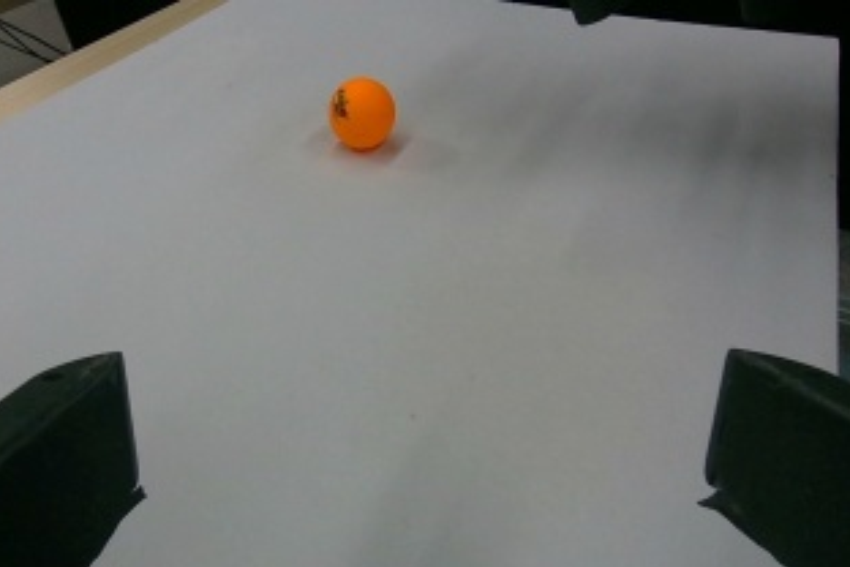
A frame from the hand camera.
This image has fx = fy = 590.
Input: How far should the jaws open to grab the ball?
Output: 3.9cm
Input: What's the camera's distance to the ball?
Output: 34.4cm
